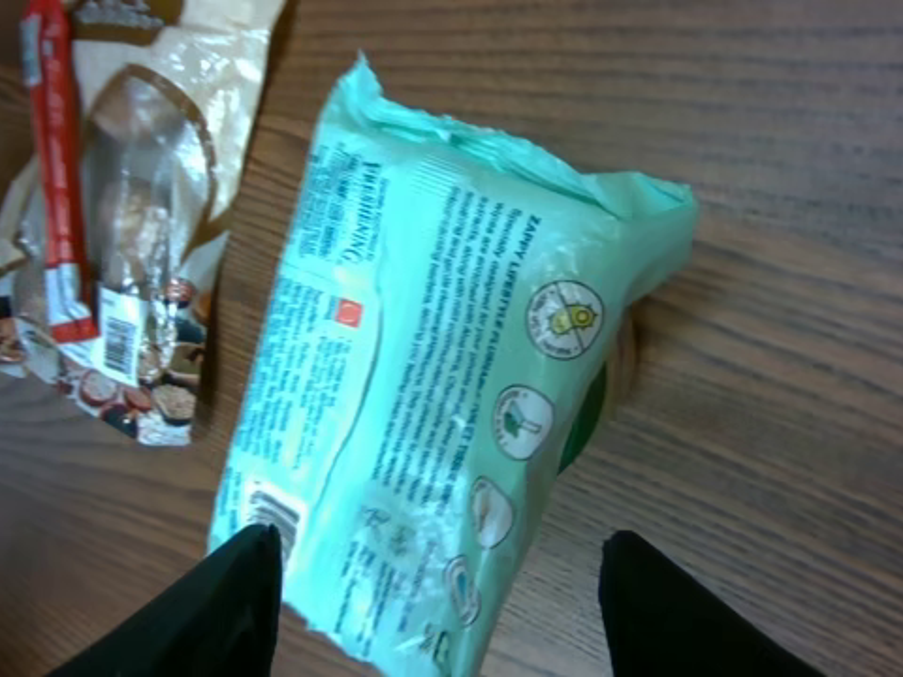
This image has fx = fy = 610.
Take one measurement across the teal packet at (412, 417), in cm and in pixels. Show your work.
True size ≈ 10.8 cm
Endpoints: (326, 635), (522, 140)
Size in the image = √((522 - 326)² + (635 - 140)²) = 532 px
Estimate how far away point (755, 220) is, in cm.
18.4
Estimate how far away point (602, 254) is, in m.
0.10
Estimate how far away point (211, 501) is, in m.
0.29
